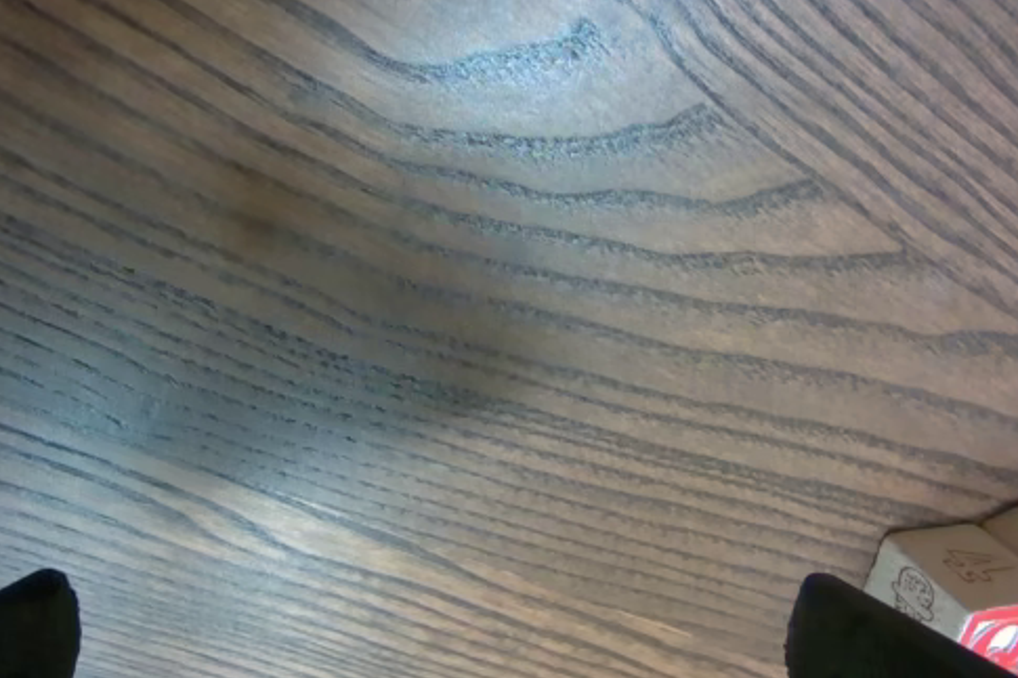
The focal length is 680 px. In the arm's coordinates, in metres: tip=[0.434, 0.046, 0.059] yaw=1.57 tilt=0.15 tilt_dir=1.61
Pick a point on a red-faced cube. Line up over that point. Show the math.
Red-faced cube: pixel (949, 576)
Going straight down, the gripper lands at: (375, 390)
Error right in the picture ≈ 0.153 m
Error up in the picture ≈ -0.057 m
Picture right, in the arm's axes = (cos(yaw), sin(yaw)) = (cos(1.57), sin(1.57)) = (0.001, 1.000)
Picture up, in the arm's axes = (-sin(yaw), cos(yaw)) = (-1.000, 0.001)
Move = error right × picture right + error up × picture up = 0.153 × (0.001, 1.000) + (-0.057) × (-1.000, 0.001) = (0.057, 0.153) m
Target = tip + move = (0.434, 0.046) + (0.057, 0.153) = (0.491, 0.199) m
Distance to move = √(0.057² + 0.153²) = 0.163 m
Lined up before the move (within 0.02 m)? 0.163 ≥ 0.02, so no
